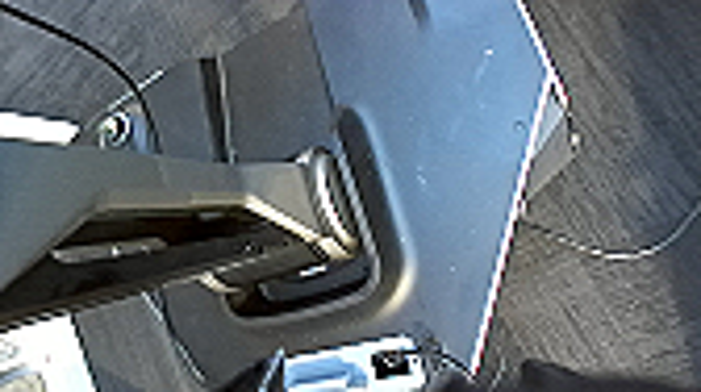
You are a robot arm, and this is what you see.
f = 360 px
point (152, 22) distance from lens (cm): 92.8
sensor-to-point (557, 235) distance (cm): 61.7
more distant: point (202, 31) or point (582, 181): point (202, 31)
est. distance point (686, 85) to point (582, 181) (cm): 21.1
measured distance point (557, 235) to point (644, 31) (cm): 36.1
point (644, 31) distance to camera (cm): 58.9
